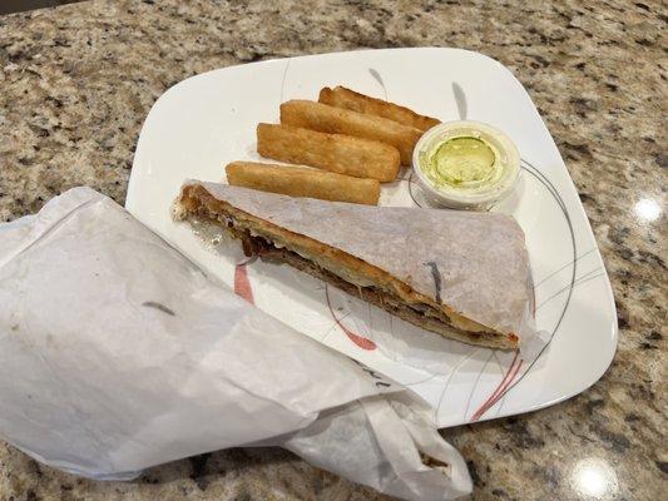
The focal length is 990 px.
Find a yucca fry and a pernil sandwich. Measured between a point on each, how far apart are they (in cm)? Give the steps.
Yucca fry: pixel (303, 182), depth ≈ 58.0 cm
Pernil sandwich: pixel (387, 256), depth ≈ 53.4 cm
Gap in the image plane ≈ 6.3 cm
Depth gap = 58.0 - 53.4 = 4.6 cm
Total distance = √(gap in the image plane² + depth gap²) = √(6.3² + 4.6²) = 7.8 cm
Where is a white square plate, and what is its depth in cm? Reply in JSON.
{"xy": [345, 320], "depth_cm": 54.8}
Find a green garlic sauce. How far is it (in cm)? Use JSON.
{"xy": [461, 164], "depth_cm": 58.2}
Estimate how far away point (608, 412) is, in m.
0.52
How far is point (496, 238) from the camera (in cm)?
53.5
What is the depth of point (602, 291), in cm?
53.5
